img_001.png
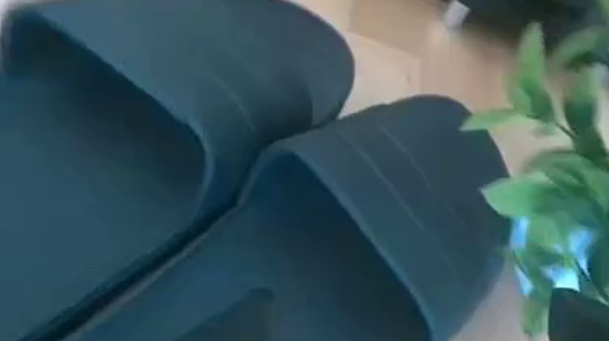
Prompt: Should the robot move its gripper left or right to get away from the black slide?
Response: Right

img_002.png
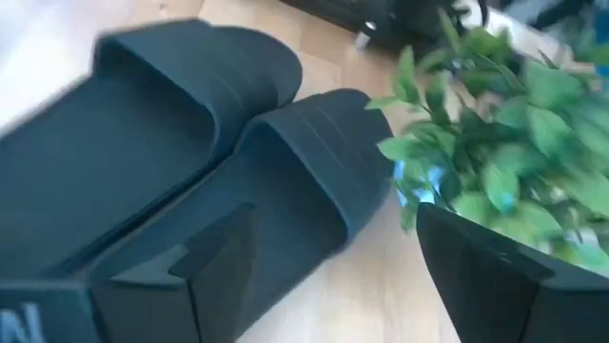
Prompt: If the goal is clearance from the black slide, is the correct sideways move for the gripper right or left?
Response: Right

